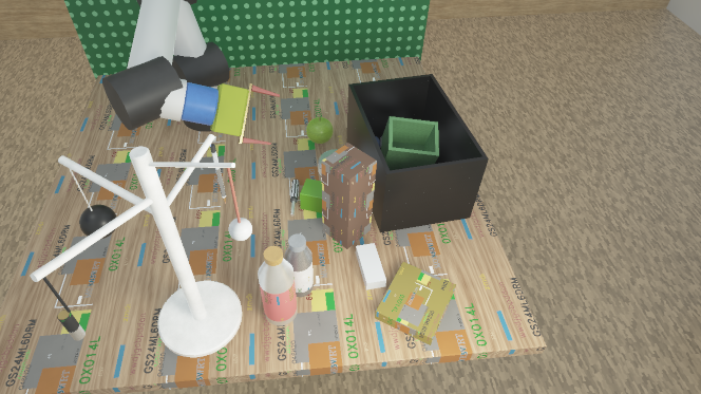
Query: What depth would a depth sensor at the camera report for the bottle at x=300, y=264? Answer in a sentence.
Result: The range from the camera to the bottle at x=300, y=264 is 32.7 inches.
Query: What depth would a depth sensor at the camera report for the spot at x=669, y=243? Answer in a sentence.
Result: The range from the camera to the spot at x=669, y=243 is 82.2 inches.
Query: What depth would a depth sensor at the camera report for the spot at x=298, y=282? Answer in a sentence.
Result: The range from the camera to the spot at x=298, y=282 is 34.1 inches.
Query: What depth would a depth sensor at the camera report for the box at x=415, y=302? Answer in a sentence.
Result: The range from the camera to the box at x=415, y=302 is 34.4 inches.
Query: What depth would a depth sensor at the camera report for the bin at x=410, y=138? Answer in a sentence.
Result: The range from the camera to the bin at x=410, y=138 is 42.0 inches.
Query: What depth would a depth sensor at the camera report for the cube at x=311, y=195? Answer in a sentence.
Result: The range from the camera to the cube at x=311, y=195 is 39.9 inches.
